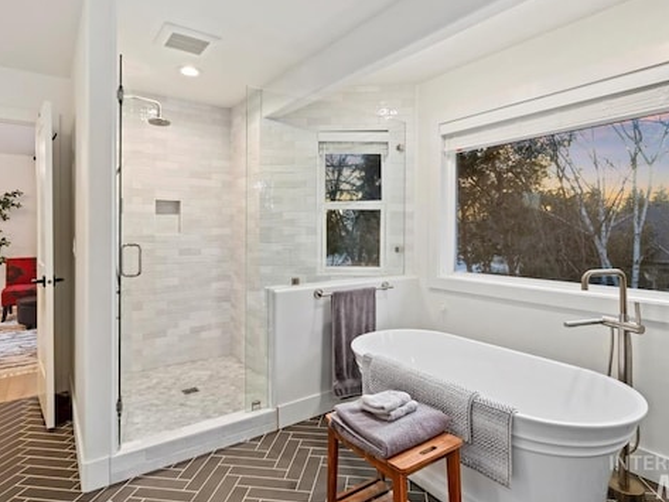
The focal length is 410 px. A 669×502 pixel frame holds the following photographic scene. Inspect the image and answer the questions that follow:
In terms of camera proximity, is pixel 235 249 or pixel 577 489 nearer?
pixel 577 489

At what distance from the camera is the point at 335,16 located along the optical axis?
2.35 meters

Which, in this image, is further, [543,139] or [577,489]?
[543,139]

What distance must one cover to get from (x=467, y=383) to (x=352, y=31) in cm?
235

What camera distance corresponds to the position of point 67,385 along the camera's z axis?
329 cm

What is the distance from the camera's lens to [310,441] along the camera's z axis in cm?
263

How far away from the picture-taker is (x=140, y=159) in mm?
3399

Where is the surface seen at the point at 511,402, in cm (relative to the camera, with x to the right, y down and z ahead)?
(106, 90, 247)

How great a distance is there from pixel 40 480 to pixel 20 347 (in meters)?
3.13

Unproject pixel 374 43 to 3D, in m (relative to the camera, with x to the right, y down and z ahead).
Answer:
(0.23, -1.23, 2.37)

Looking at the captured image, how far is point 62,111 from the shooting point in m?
3.28

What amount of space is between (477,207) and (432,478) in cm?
200

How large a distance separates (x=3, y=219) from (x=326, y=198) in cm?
612

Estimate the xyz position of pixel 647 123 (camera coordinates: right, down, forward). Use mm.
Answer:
(1789, -732, 2329)

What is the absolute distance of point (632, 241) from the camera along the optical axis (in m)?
2.39

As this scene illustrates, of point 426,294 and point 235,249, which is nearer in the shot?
point 426,294

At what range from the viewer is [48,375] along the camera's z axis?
2771 mm

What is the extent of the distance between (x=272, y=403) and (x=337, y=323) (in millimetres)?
708

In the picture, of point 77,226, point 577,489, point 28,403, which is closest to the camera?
point 577,489

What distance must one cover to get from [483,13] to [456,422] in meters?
1.85

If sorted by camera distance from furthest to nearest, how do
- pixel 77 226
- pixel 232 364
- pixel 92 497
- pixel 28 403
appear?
1. pixel 232 364
2. pixel 28 403
3. pixel 77 226
4. pixel 92 497

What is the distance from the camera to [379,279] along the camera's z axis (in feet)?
11.0

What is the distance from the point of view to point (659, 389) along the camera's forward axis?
217cm
